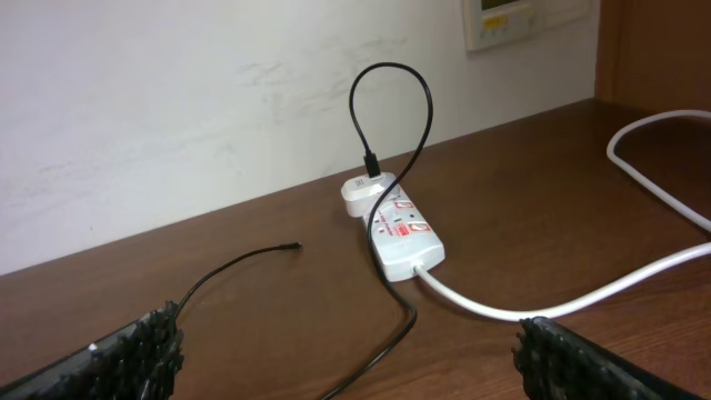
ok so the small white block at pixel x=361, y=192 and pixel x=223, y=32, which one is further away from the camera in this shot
pixel x=223, y=32

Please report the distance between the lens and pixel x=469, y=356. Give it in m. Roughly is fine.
0.27 metres

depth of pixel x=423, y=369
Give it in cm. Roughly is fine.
27 centimetres

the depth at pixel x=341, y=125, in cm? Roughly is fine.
60 centimetres

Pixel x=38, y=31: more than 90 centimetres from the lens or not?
no

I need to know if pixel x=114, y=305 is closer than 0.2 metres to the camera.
no

